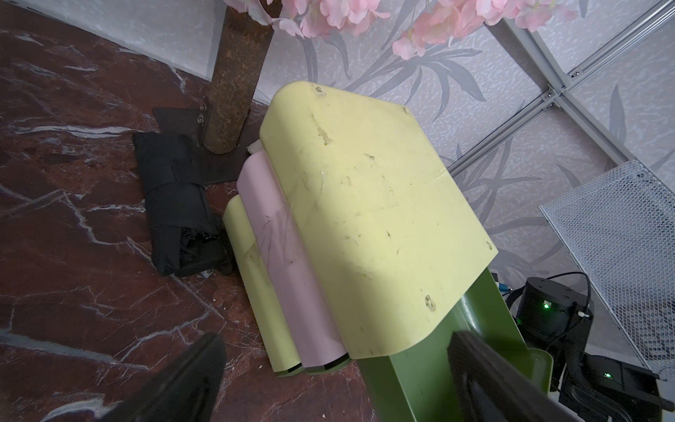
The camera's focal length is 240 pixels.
The image puts the tree trunk at x=234, y=80 at a depth of 29.3 centimeters.
The image puts the black umbrella at x=178, y=212 at a depth of 26.3 centimeters.
The image puts the spot at x=282, y=109 at a depth of 18.1 centimeters.
The image puts the spot at x=357, y=251 at a depth of 14.8 centimeters.
The image puts the spot at x=361, y=380 at a depth of 33.5 centimeters.
The image puts the spot at x=476, y=183 at a depth of 83.2 centimeters.
